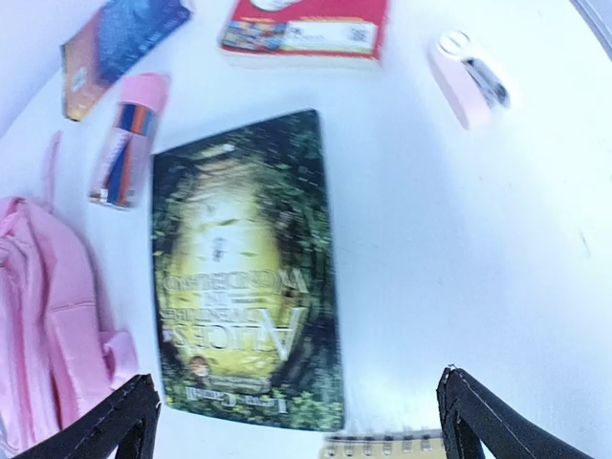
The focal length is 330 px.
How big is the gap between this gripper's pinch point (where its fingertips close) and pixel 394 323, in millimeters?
117

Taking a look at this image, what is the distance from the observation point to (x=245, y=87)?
0.831 ft

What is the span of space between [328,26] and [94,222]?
296 mm

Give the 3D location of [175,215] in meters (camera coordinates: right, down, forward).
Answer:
(-0.097, -0.011, 0.245)

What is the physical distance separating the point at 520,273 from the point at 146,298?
289 millimetres

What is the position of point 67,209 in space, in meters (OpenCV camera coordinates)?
(-0.281, -0.025, 0.330)

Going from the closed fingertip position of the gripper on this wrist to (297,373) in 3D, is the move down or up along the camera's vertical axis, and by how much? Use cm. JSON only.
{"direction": "down", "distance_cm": 4.0}

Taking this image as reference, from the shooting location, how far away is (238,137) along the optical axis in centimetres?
23.3

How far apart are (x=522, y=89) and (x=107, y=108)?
0.410m

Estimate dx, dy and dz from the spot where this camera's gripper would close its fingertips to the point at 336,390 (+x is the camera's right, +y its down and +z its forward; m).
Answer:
(0.024, 0.048, 0.095)

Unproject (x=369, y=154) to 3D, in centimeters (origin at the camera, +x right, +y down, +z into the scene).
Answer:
(4.7, -5.0, 21.1)

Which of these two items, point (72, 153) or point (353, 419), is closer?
point (353, 419)

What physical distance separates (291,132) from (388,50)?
3.89 inches

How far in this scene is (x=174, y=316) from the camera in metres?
0.235

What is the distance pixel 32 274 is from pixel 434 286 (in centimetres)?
35.7

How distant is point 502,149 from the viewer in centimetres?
18.0

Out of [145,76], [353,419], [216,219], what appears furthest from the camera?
[145,76]

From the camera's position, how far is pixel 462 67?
17.1cm

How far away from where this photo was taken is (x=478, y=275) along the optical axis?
0.179m

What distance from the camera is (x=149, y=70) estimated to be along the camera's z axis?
30.4 centimetres

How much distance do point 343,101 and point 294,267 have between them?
0.121 meters

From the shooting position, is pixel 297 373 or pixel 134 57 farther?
pixel 134 57

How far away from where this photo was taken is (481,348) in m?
0.172

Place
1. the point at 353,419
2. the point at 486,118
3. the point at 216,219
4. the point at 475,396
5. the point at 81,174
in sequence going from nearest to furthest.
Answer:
the point at 475,396, the point at 486,118, the point at 353,419, the point at 216,219, the point at 81,174

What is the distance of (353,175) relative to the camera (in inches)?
8.40

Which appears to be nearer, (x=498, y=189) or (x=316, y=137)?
(x=498, y=189)

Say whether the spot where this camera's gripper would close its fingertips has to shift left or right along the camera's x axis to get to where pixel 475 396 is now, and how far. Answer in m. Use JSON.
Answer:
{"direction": "right", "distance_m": 0.049}
